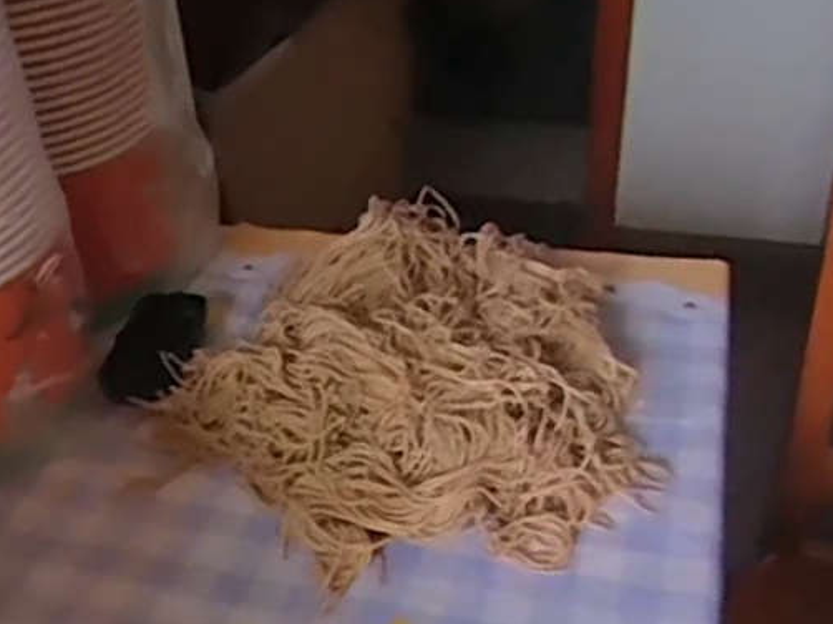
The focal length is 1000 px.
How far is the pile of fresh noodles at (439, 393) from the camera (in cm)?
59.5
